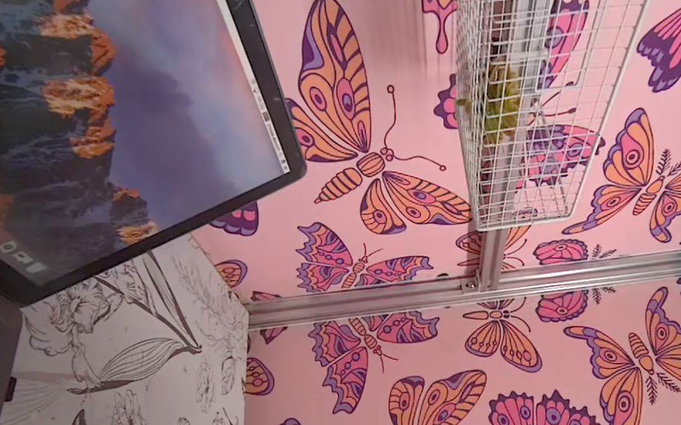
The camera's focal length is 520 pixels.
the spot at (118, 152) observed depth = 33.0 cm
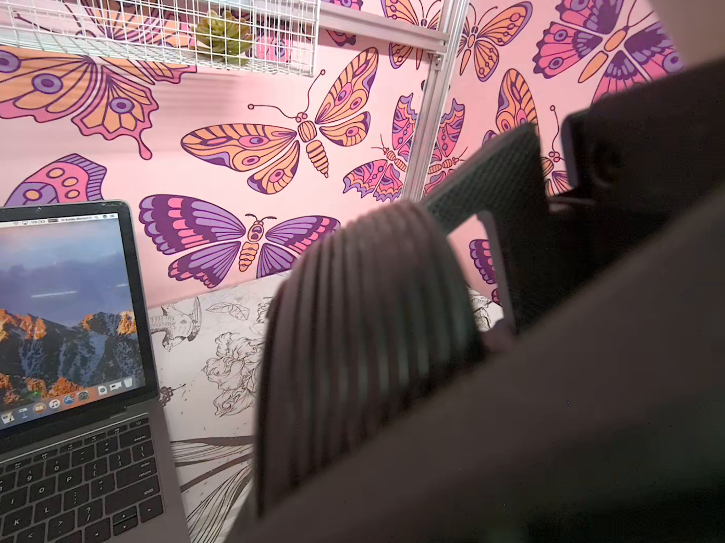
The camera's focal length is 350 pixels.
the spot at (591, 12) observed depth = 52.4 cm
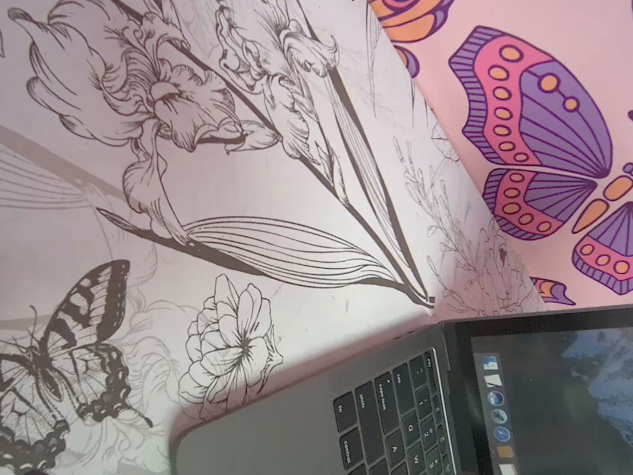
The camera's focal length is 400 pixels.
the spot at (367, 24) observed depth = 30.6 cm
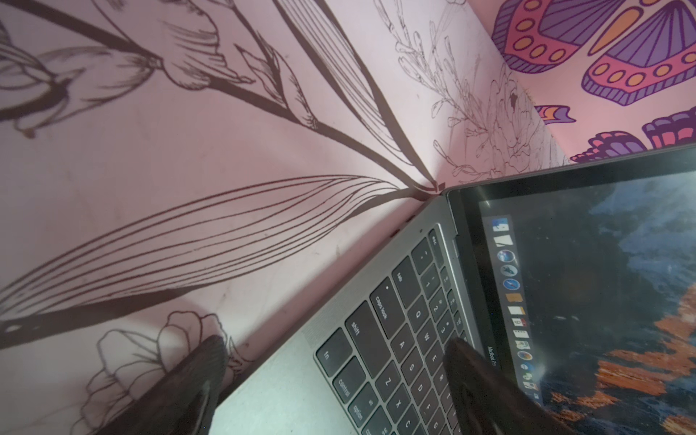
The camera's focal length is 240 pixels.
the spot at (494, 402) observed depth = 7.1 cm
